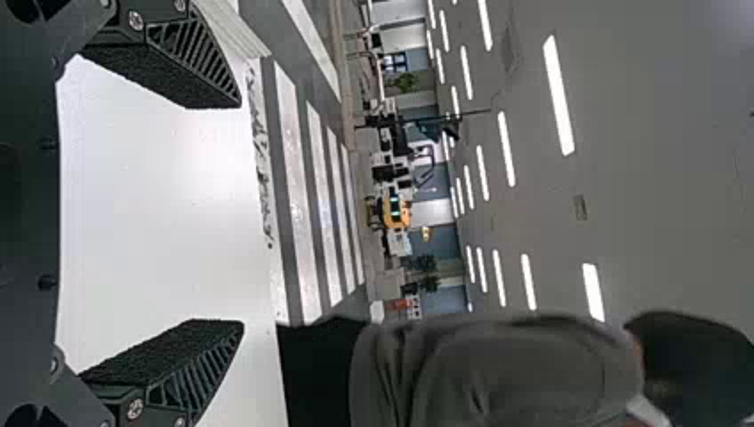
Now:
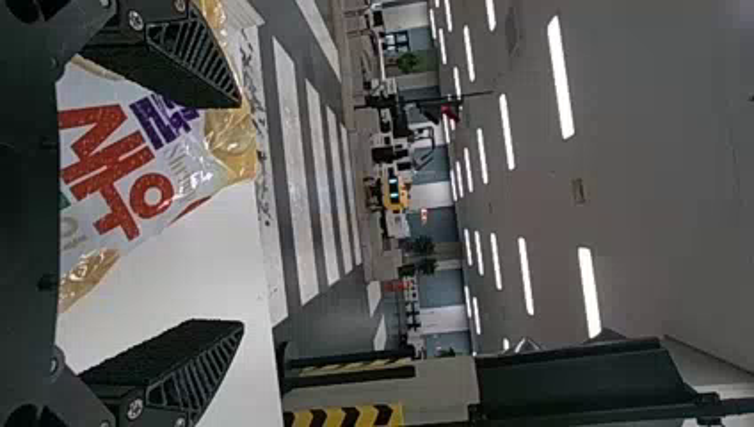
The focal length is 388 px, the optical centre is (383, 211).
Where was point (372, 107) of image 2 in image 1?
[372, 127]
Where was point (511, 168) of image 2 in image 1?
[512, 184]
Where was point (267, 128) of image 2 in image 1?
[269, 151]
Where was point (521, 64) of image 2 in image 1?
[519, 83]
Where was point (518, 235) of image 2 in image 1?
[521, 252]
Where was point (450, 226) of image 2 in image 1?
[452, 244]
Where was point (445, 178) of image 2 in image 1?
[446, 196]
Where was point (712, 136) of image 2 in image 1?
[713, 150]
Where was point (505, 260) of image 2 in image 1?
[509, 277]
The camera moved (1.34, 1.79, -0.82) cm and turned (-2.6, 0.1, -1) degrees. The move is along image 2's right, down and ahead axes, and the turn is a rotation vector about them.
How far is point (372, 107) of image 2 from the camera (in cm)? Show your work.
In image 1: (372, 127)
Lens distortion: small
Without the rotation = (372, 127) rotated by (2.6, -0.1, 1) degrees = (373, 108)
Shift in x = 373 - 372 = 1 px, too small to triangulate
Estimated depth: about 679.0 cm
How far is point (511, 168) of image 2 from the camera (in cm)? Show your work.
In image 1: (512, 184)
Lens distortion: small
Without the rotation = (512, 184) rotated by (2.6, -0.1, 1) degrees = (512, 169)
Shift in x = 512 - 511 = 1 px, too small to triangulate
Estimated depth: about 643.5 cm
